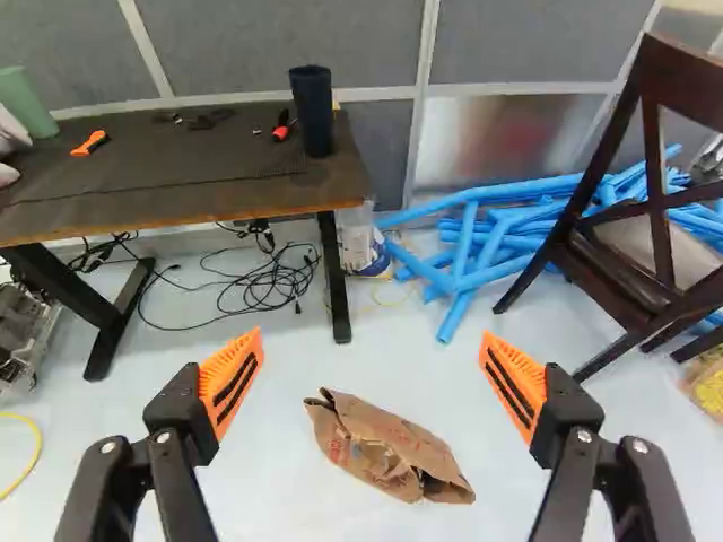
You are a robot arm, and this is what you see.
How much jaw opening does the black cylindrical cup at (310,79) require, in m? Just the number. 0.071
